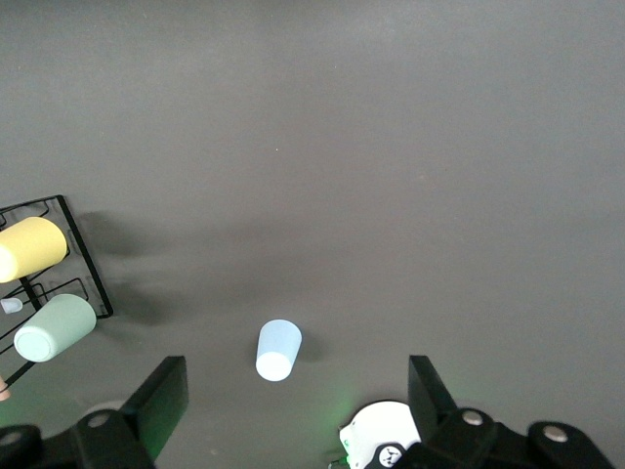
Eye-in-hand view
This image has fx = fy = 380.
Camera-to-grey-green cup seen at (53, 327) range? 521 millimetres
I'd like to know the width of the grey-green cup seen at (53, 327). 69 millimetres
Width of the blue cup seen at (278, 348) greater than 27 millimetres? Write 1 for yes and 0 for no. 1
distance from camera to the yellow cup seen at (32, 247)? 512 millimetres
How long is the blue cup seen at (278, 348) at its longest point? 106 millimetres
